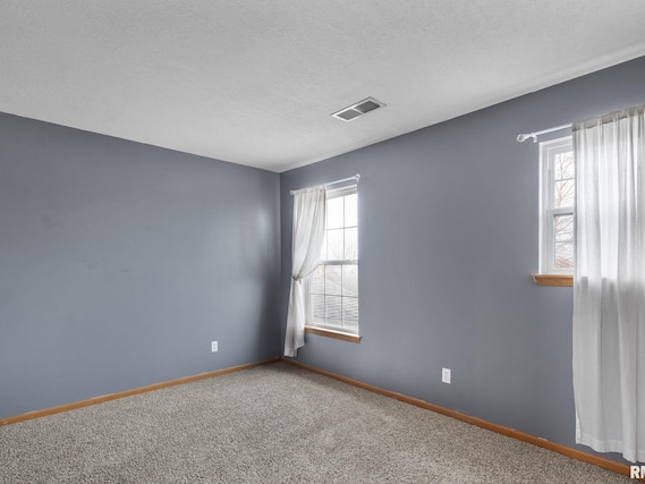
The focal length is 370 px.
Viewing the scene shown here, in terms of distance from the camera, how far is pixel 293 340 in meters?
4.34

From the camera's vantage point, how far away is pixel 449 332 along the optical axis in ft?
9.86

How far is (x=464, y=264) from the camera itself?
2.93 meters

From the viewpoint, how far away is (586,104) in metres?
2.33

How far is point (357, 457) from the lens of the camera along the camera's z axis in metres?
2.36

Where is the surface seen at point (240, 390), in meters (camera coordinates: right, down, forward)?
(-0.78, 1.43, 3.60)

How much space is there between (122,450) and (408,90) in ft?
10.1

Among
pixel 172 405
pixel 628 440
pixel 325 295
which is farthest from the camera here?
pixel 325 295

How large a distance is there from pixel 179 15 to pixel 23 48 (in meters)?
0.99

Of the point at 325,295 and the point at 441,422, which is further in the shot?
the point at 325,295

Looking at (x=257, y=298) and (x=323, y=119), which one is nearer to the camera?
(x=323, y=119)

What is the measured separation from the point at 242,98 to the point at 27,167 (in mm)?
1894

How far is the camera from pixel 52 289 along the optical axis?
3.12m

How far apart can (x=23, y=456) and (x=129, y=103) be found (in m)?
2.48

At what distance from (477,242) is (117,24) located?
2644 millimetres

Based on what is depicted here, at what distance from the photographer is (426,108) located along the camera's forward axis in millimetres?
2880

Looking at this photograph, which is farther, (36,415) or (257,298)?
(257,298)

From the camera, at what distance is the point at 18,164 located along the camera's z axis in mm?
2995

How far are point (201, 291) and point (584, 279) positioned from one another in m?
3.41

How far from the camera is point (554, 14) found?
1811mm

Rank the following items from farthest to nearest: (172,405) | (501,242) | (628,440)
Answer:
(172,405) → (501,242) → (628,440)

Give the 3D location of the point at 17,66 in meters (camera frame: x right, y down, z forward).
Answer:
(-1.83, -1.06, 2.25)

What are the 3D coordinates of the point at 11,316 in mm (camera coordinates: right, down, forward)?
(-2428, 584, 2925)
